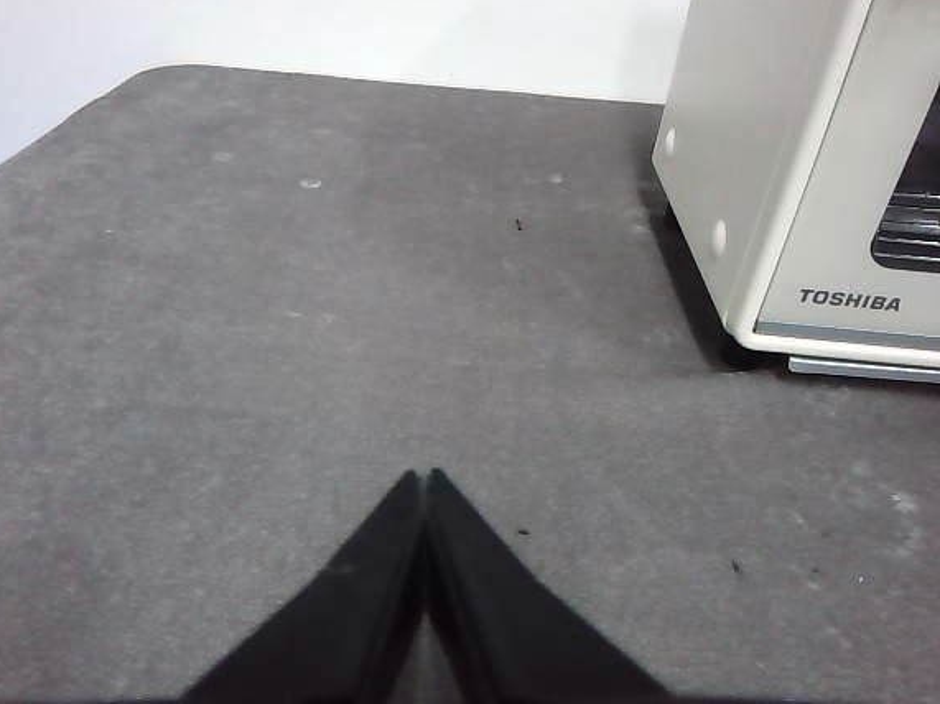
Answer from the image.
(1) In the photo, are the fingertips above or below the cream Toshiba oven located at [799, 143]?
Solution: below
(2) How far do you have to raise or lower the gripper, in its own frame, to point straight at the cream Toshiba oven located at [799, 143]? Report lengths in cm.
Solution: 3.1 centimeters up
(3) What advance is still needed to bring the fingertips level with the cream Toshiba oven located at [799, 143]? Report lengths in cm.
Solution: about 17.7 centimeters
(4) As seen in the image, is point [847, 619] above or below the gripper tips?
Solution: below
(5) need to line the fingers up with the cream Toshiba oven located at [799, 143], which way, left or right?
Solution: right
